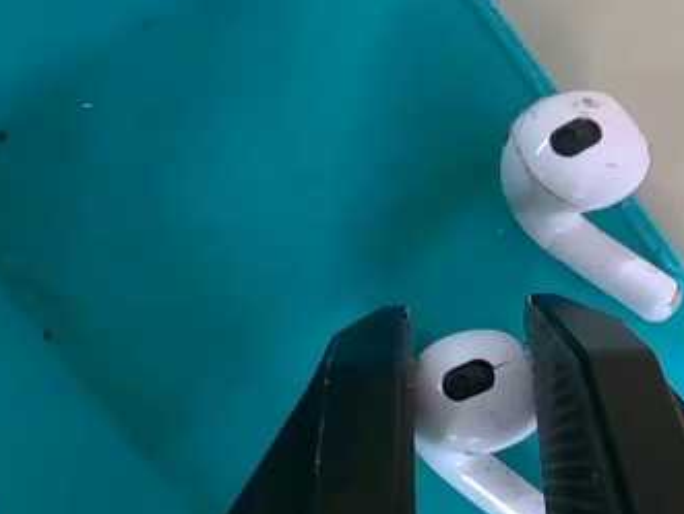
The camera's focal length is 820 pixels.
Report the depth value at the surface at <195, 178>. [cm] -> 11.8 cm
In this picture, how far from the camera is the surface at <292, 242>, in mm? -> 119 mm
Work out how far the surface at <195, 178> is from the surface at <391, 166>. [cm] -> 2.8 cm
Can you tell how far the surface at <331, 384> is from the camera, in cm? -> 7.5 cm
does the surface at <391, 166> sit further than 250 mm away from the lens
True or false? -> false
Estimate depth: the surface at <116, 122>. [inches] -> 4.6 in
